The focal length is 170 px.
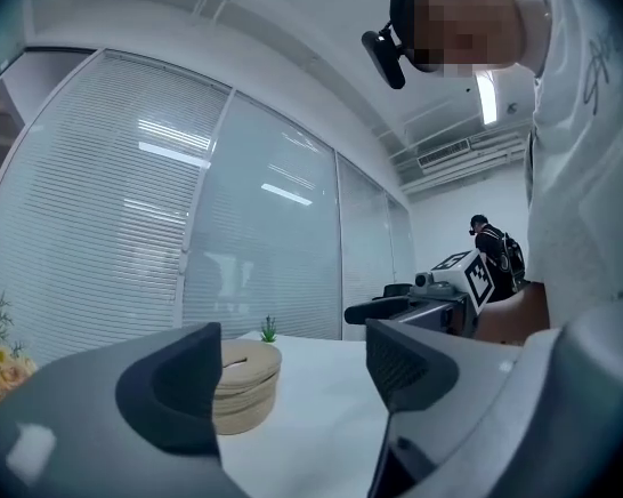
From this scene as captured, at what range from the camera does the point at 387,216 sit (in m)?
2.185

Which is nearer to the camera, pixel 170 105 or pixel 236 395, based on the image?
pixel 236 395

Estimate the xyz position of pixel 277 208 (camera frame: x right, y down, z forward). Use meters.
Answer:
(-0.205, -0.249, 1.022)

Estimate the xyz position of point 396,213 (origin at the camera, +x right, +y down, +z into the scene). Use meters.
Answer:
(1.308, -0.541, 2.482)

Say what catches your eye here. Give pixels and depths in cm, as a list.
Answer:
- box [243,387]: 21.4 cm

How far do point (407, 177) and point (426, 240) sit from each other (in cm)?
125.9

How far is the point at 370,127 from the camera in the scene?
7.883 ft

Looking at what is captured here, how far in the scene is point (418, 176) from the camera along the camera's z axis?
2881mm

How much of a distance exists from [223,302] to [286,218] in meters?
0.610

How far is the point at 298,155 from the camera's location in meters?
1.213

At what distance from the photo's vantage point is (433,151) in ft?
7.200

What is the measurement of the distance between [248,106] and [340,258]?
1.345 meters

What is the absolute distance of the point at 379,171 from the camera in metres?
2.269

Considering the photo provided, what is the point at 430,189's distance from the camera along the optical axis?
2.901 meters

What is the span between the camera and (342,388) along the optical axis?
0.352m

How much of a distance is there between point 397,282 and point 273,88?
8.323 feet

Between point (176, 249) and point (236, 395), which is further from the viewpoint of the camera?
point (176, 249)

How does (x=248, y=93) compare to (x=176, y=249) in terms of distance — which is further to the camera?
(x=248, y=93)
